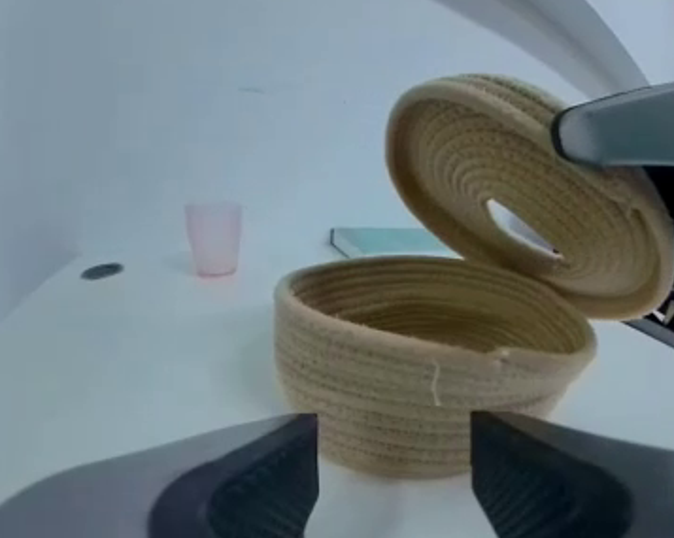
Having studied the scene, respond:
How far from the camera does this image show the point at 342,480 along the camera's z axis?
0.474 ft

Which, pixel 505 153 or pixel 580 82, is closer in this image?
pixel 505 153

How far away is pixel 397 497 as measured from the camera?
0.436ft

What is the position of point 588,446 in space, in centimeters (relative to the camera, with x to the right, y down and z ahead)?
(5.6, 4.3, 4.4)

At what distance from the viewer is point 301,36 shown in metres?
0.448

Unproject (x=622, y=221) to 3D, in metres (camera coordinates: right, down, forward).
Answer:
(0.142, -0.025, 0.099)

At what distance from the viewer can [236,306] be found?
0.337m

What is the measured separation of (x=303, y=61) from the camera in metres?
0.468

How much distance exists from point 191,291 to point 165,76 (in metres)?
0.371

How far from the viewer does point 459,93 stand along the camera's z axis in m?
0.122

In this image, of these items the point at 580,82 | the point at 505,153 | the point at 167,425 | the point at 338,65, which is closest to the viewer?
the point at 505,153

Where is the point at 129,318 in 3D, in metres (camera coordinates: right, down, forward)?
(-0.236, 0.054, 0.297)

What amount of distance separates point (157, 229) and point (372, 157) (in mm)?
440

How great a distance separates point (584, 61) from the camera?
65.4 centimetres

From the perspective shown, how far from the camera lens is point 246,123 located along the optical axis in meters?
0.483

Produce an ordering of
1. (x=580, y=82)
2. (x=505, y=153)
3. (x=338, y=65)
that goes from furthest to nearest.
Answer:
(x=580, y=82), (x=338, y=65), (x=505, y=153)

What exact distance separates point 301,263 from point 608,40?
1.170 meters

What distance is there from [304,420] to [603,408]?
25.8 centimetres

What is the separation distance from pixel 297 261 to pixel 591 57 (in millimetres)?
1247

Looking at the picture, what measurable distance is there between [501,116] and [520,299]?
0.151 meters

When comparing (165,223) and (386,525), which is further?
(165,223)

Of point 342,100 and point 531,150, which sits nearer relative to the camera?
point 531,150

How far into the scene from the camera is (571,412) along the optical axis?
17.0 cm
